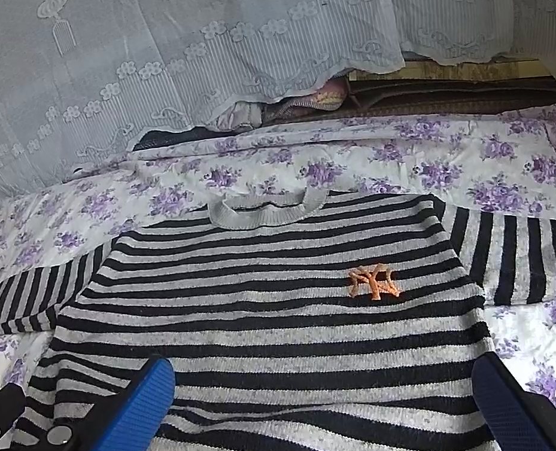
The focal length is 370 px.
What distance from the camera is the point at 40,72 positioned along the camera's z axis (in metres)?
0.687

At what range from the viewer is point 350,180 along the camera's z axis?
0.472 metres

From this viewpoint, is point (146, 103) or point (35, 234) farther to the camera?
point (146, 103)

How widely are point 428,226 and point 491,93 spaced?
0.440 meters

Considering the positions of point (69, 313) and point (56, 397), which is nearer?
point (56, 397)

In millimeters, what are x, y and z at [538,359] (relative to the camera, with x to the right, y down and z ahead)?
(188, 96, 206)

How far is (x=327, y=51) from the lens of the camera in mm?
612

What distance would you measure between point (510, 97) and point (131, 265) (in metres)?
0.706

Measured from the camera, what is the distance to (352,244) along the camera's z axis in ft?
1.228

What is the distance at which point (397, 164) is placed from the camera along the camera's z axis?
1.550 feet

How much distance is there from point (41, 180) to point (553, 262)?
41.84 inches

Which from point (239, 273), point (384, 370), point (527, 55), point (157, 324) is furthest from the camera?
point (527, 55)

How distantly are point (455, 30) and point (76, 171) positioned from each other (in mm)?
877

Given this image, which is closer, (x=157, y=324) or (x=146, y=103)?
(x=157, y=324)

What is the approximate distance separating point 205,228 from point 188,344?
20.2 centimetres

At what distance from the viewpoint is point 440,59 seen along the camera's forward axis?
0.572 metres

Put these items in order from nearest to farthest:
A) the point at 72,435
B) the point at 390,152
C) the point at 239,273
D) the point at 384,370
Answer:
the point at 72,435
the point at 384,370
the point at 239,273
the point at 390,152

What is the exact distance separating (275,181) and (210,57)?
0.336 meters

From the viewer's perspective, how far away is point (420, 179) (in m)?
0.450

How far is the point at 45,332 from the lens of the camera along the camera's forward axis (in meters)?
0.361

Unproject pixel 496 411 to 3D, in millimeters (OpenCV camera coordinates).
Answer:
(60, 52, 80)

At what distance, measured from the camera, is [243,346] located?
28.3 centimetres

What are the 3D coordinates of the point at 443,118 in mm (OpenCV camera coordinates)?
(236, -160, 482)
